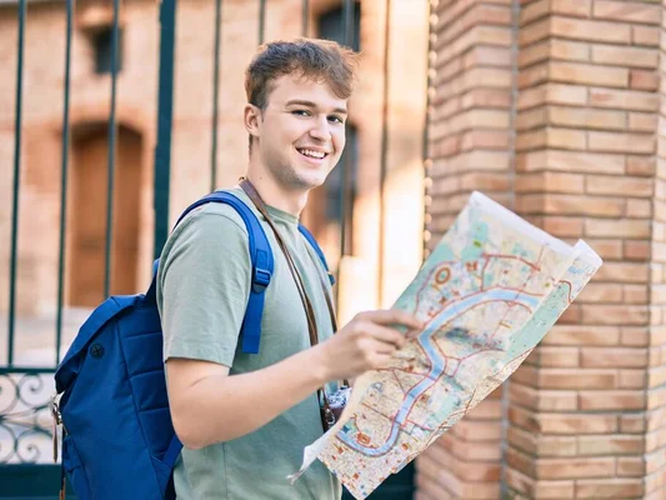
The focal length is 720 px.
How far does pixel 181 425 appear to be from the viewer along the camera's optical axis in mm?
1172

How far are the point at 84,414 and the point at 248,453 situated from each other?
13.0 inches

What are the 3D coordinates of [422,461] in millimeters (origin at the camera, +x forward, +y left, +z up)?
(3633, -453, -1066)

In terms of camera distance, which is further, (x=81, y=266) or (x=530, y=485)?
(x=81, y=266)

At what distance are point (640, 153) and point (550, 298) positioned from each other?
6.78 feet

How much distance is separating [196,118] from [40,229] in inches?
121

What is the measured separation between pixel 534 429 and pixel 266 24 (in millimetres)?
6508

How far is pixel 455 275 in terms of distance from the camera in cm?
108

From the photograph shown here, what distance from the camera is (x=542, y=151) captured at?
296 centimetres

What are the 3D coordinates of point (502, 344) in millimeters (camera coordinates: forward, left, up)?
(1123, -264, -147)

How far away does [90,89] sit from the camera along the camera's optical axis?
1032 cm

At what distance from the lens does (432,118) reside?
12.0 feet

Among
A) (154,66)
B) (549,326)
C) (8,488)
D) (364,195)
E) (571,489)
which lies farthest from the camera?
(154,66)

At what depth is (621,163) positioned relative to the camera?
299 cm

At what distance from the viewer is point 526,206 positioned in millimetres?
3049

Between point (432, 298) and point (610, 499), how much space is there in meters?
2.32

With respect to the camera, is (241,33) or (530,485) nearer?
(530,485)

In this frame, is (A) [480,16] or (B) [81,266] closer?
(A) [480,16]

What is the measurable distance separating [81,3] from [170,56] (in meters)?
7.34

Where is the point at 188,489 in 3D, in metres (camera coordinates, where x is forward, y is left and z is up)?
(1.38, 0.28, -0.46)

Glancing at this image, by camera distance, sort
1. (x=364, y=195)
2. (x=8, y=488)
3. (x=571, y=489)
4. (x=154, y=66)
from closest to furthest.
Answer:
1. (x=571, y=489)
2. (x=8, y=488)
3. (x=364, y=195)
4. (x=154, y=66)

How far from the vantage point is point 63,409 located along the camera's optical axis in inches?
56.5

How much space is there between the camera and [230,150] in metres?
8.65
